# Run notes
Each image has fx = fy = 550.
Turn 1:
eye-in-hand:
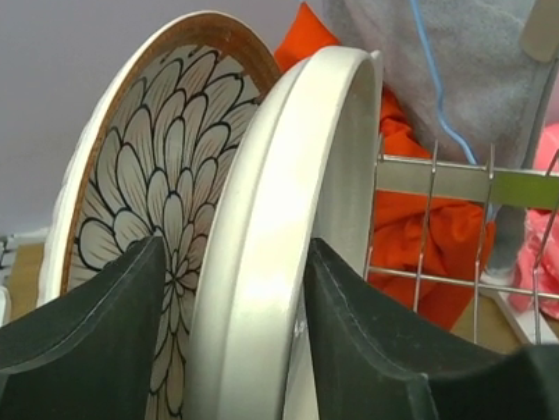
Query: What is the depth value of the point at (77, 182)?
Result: 125 millimetres
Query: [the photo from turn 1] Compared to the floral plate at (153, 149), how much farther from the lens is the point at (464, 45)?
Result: 106 millimetres
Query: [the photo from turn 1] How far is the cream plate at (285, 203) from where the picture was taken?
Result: 124 millimetres
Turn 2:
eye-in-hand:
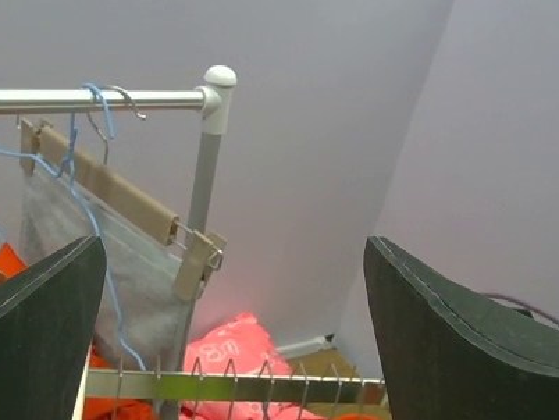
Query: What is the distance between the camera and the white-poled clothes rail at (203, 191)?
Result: 559 millimetres
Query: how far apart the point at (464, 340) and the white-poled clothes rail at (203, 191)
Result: 489 millimetres
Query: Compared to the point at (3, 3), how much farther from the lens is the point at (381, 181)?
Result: 491 millimetres
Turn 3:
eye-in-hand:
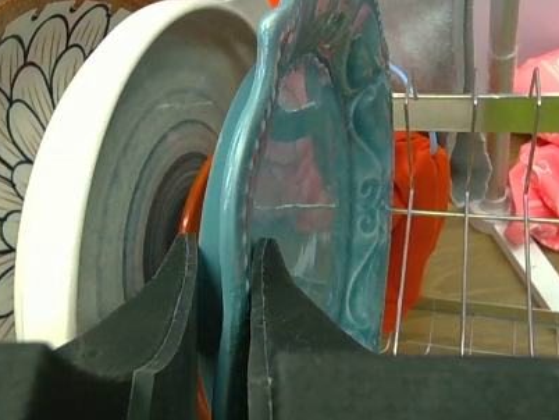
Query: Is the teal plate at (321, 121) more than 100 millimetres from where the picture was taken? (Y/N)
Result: Y
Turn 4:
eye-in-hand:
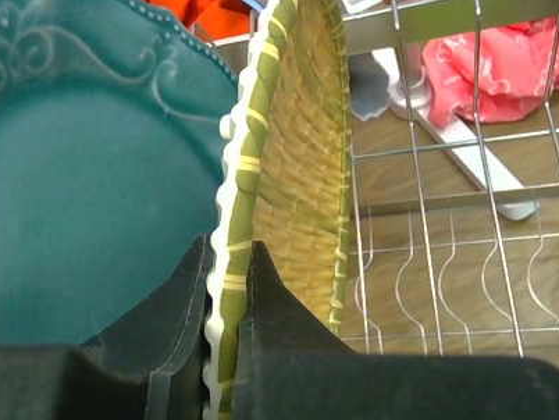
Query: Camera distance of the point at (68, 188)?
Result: 170 millimetres
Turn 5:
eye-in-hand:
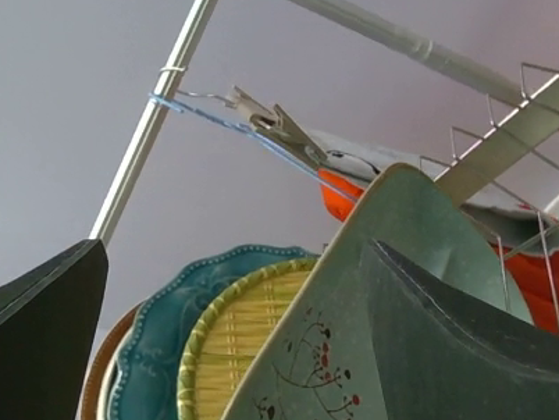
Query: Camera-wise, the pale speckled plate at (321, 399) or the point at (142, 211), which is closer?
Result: The pale speckled plate at (321, 399)
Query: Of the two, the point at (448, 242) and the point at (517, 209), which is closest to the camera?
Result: The point at (448, 242)
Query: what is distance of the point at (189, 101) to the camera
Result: 722 millimetres
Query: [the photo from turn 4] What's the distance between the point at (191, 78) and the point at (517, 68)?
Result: 435 millimetres
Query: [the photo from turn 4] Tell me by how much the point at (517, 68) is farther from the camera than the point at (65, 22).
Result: 374 millimetres
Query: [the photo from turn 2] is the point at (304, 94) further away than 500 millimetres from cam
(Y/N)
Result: Y
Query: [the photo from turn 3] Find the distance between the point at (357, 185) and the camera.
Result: 263 millimetres
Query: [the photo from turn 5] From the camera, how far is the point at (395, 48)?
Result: 476 millimetres
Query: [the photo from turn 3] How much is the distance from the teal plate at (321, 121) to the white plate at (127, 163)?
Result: 91 millimetres
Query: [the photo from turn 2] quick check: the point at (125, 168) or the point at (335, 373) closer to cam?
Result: The point at (125, 168)
